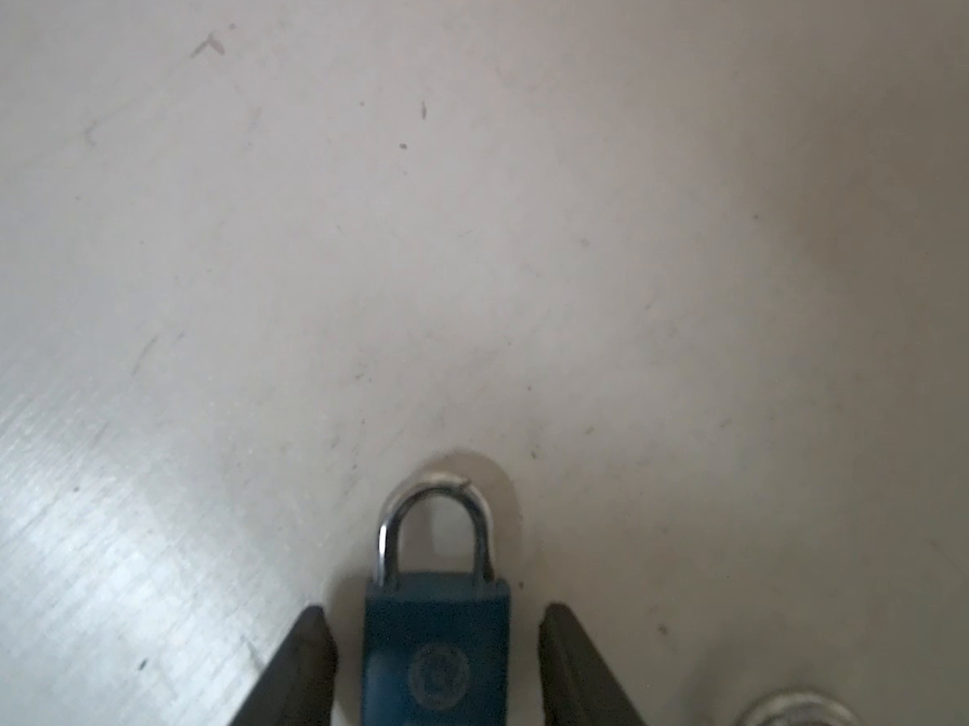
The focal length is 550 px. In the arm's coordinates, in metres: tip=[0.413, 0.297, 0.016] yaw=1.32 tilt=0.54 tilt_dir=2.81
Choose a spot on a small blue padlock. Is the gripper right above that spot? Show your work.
Small blue padlock: pixel (437, 617)
Going straight down, the gripper lands at: (431, 637)
Offset right in the picture ≈ 0.000 m
Offset up in the picture ≈ 0.004 m
Picture right, in the arm's axes = (cos(yaw), sin(yaw)) = (cos(1.32), sin(1.32)) = (0.248, 0.969)
Picture up, in the arm's axes = (-sin(yaw), cos(yaw)) = (-0.969, 0.248)
Move = offset right × picture right + offset up × picture up = 0.000 × (0.248, 0.969) + 0.004 × (-0.969, 0.248) = (-0.004, 0.001) m
Target = tip + move = (0.413, 0.297) + (-0.004, 0.001) = (0.409, 0.298) m
Length of the move = √((-0.004)² + 0.001²) = 0.004 m
Lined up (within 0.02 m)? 0.004 < 0.02, so yes
